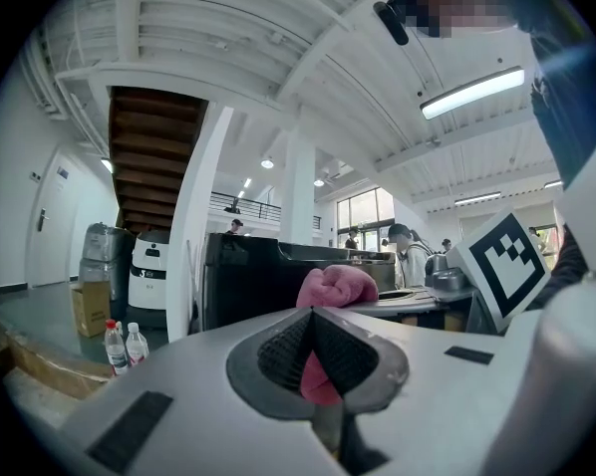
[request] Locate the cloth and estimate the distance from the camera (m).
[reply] x=346, y=284, 0.13 m
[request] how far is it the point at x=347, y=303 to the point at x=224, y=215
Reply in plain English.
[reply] Straight-line distance, the point at x=347, y=303 to the point at x=224, y=215: 6.73 m.
